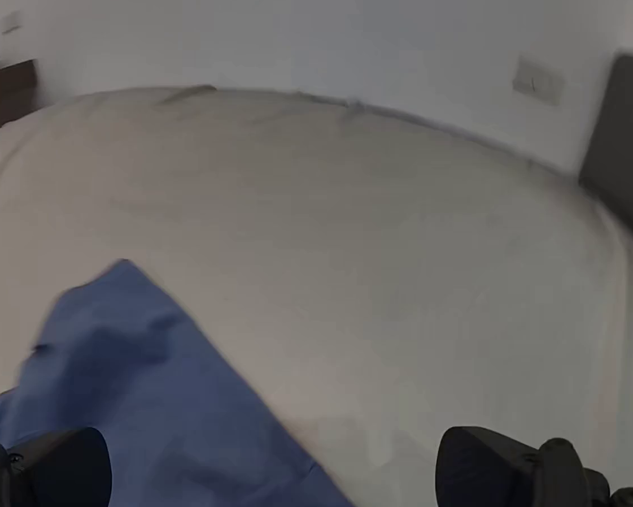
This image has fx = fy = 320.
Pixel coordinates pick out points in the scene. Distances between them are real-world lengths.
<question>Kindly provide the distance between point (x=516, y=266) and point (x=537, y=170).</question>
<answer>75.4 cm</answer>
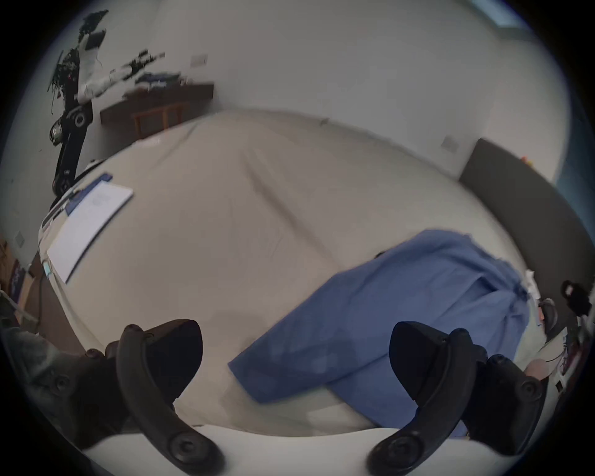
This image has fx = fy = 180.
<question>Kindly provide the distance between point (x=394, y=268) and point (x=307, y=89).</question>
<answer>132.7 cm</answer>
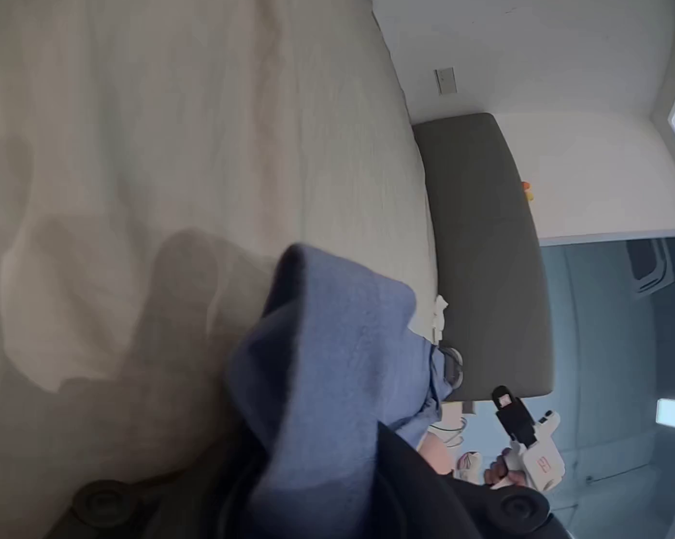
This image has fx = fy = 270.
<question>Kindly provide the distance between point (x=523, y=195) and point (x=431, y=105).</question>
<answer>71.9 cm</answer>
